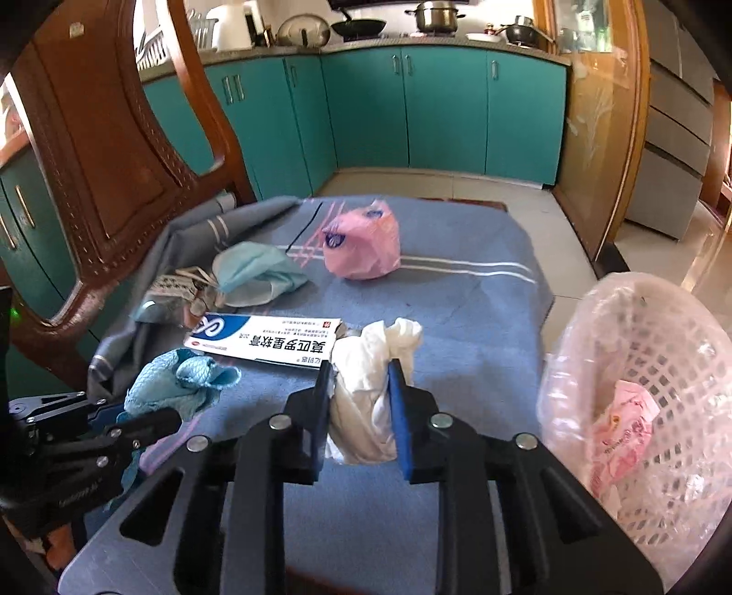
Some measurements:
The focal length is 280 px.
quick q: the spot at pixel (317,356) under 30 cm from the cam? yep
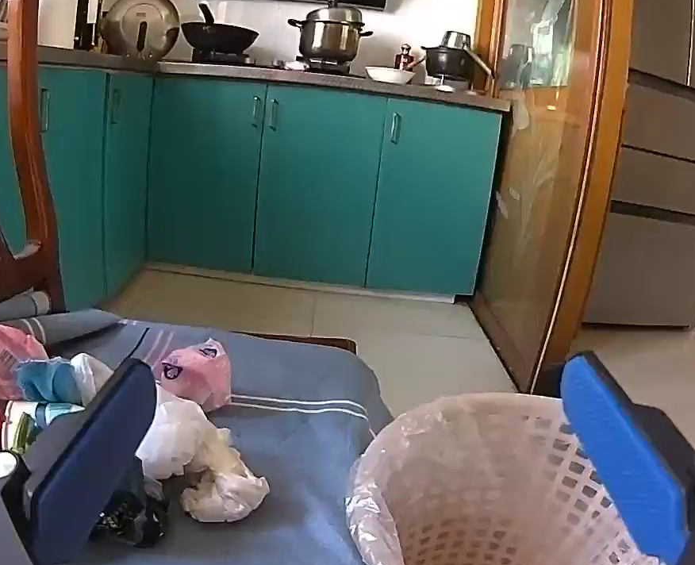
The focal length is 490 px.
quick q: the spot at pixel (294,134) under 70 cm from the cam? nope
